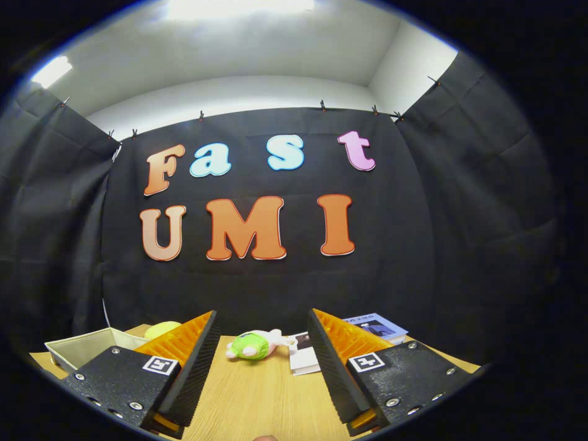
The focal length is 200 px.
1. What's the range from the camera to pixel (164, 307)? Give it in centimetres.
74.1
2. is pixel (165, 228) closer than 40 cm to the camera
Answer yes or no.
No
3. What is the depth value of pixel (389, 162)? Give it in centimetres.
96.1
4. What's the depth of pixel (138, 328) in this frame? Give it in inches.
23.1
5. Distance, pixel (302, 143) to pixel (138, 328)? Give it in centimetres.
131.9
